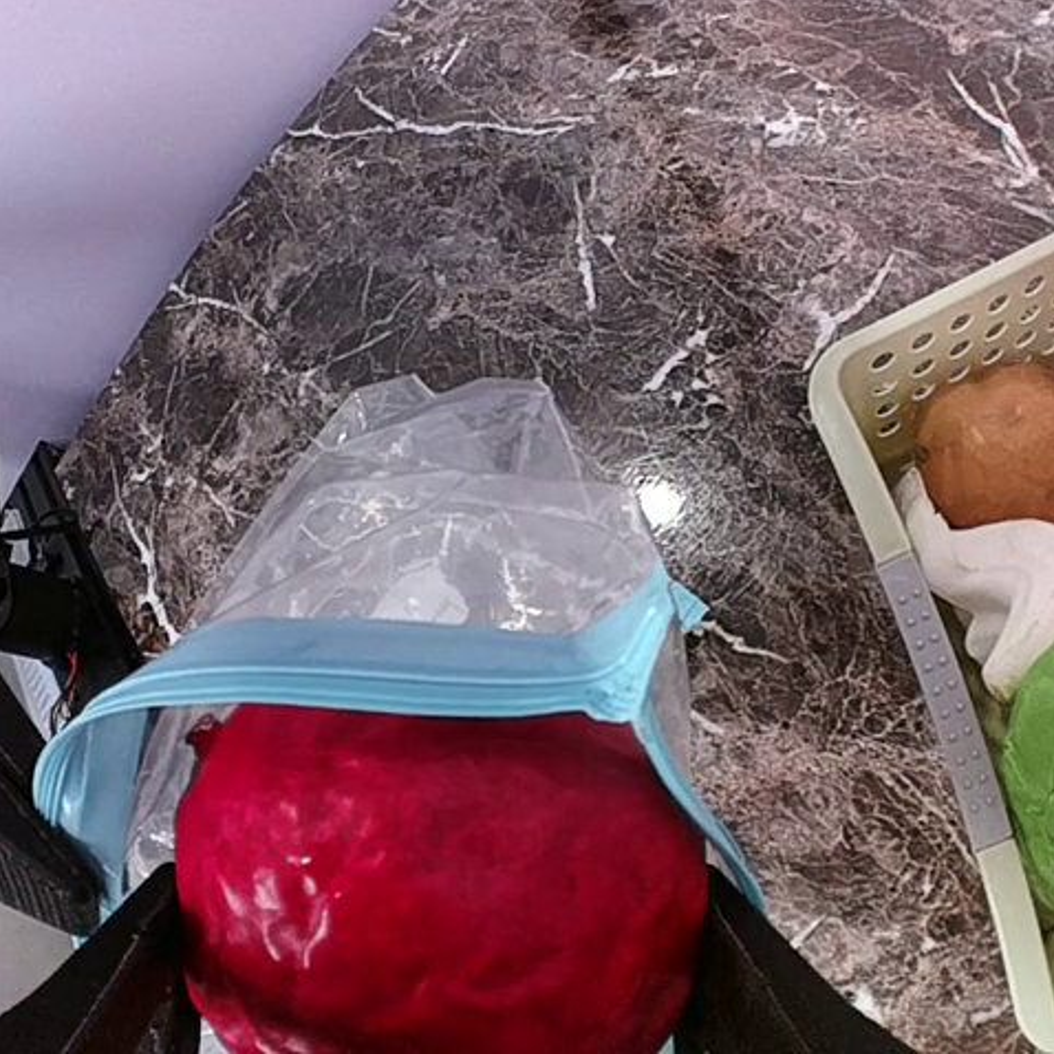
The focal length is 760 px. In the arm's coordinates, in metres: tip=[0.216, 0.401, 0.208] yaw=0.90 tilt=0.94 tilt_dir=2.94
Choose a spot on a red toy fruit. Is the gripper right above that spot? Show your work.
Red toy fruit: at (435, 867)
Spot straight below the gripper: (438, 909)
Offset right in the picture: about 0.016 m
Offset up in the picture: about 0.009 m
Picture right, in the arm's axes = (cos(yaw), sin(yaw)) = (cos(0.90), sin(0.90)) = (0.622, 0.783)
Picture up, in the arm's axes = (-sin(yaw), cos(yaw)) = (-0.783, 0.622)
Move = offset right * picture right + offset up * picture up = 0.016 * (0.622, 0.783) + 0.009 * (-0.783, 0.622) = (0.003, 0.018) m
New position = tip + move = (0.216, 0.401) + (0.003, 0.018) = (0.219, 0.419) m
Length of the move = sqrt(0.003^2 + 0.018^2) = 0.018 m
Lined up (within 0.02 m)? 0.018 < 0.02, so yes
